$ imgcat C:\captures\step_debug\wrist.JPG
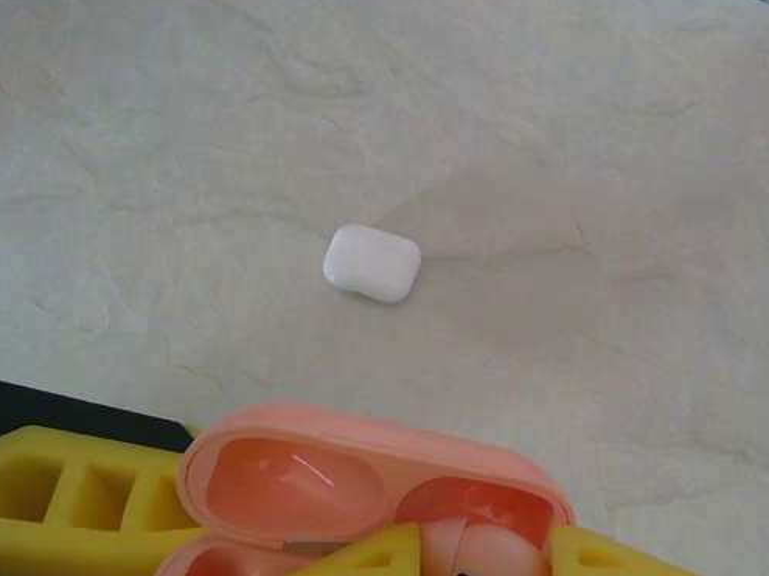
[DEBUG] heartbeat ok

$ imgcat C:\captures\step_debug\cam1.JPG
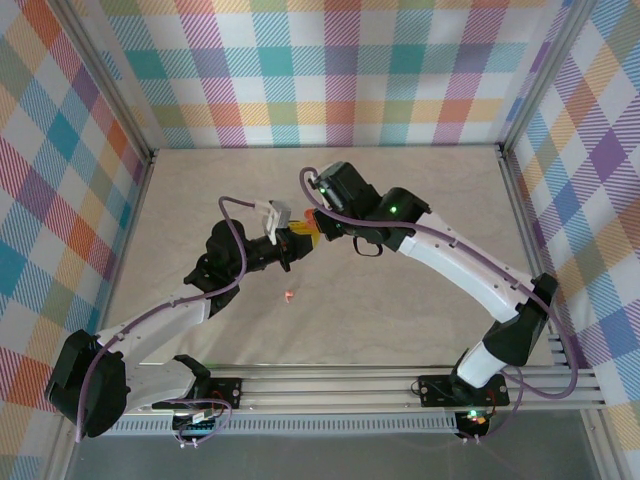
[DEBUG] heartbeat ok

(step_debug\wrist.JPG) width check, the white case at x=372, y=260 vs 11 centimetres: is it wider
No
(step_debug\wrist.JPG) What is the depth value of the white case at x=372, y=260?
39.0 centimetres
